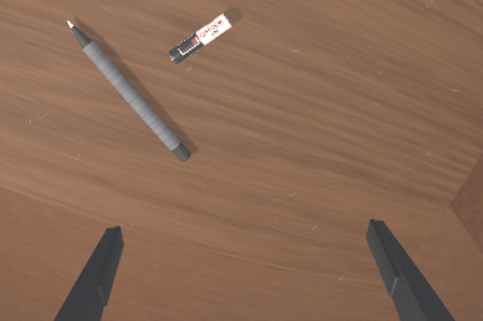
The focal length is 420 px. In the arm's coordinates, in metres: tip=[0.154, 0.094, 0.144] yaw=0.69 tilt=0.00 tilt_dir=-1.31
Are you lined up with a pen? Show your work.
Pen: pixel (131, 94)
Where the gripper would land: (233, 48)
Error right in the image ≈ -0.069 m
Error up in the image ≈ -0.027 m
Image right, in the arm's axes = (cos(yaw), sin(yaw)) = (cos(0.69), sin(0.69)) = (0.771, 0.637)
Image up, in the arm's axes = (-sin(yaw), cos(yaw)) = (-0.637, 0.771)
Move = error right × image right + error up × image up = -0.069 × (0.771, 0.637) + (-0.027) × (-0.637, 0.771) = (-0.036, -0.065) m
Target = tip + move = (0.154, 0.094) + (-0.036, -0.065) = (0.118, 0.029) m
Distance to move = √((-0.036)² + (-0.065)²) = 0.074 m
Lined up (within 0.02 m)? 0.074 ≥ 0.02, so no
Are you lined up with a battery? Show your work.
Battery: pixel (201, 39)
Where the gripper would land: (233, 48)
Error right in the image ≈ -0.020 m
Error up in the image ≈ 0.010 m
Image right, in the arm's axes = (cos(yaw), sin(yaw)) = (cos(0.69), sin(0.69)) = (0.771, 0.637)
Image up, in the arm's axes = (-sin(yaw), cos(yaw)) = (-0.637, 0.771)
Move = error right × image right + error up × image up = -0.020 × (0.771, 0.637) + 0.010 × (-0.637, 0.771) = (-0.022, -0.005) m
Target = tip + move = (0.154, 0.094) + (-0.022, -0.005) = (0.132, 0.089) m
Distance to move = √((-0.022)² + (-0.005)²) = 0.023 m
Lined up (within 0.02 m)? 0.023 ≥ 0.02, so no
